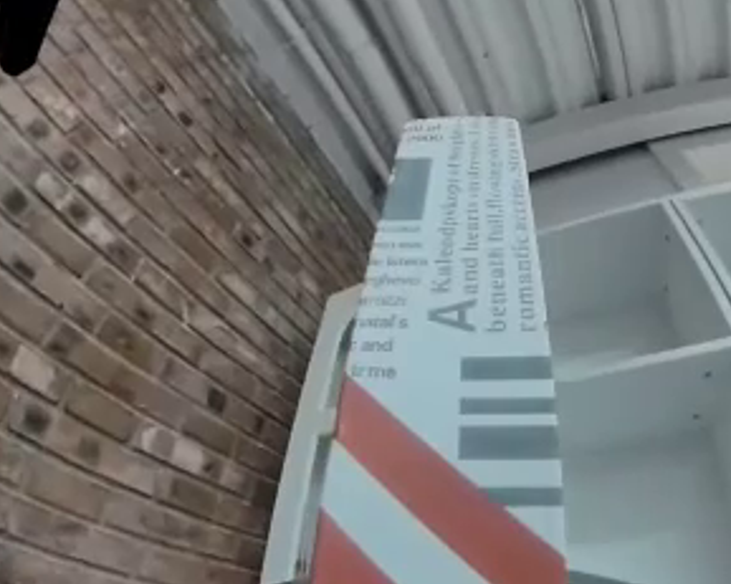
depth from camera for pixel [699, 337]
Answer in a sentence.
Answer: Relative to the camera, pixel [699, 337] sits at a depth of 18.0 in.
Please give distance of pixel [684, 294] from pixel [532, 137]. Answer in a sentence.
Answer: The segment joining pixel [684, 294] and pixel [532, 137] has a length of 40.6 in.
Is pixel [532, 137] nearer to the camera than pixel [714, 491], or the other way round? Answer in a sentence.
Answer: In the depth comparison of pixel [714, 491] and pixel [532, 137], the closer one is pixel [714, 491].
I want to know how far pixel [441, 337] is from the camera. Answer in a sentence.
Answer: From where the picture was taken, pixel [441, 337] is about 3.5 in away.
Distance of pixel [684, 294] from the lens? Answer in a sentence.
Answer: Looking through the camera, pixel [684, 294] is about 19.9 in away.
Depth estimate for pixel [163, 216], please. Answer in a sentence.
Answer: Looking through the camera, pixel [163, 216] is about 27.6 in away.
